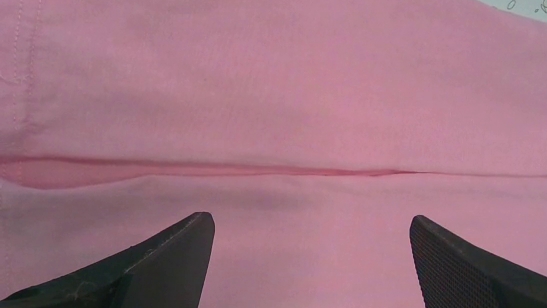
Project the fingertip-to-pink cloth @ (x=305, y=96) vector onto the approach axis: how long is it? Write numbers in words. nine centimetres
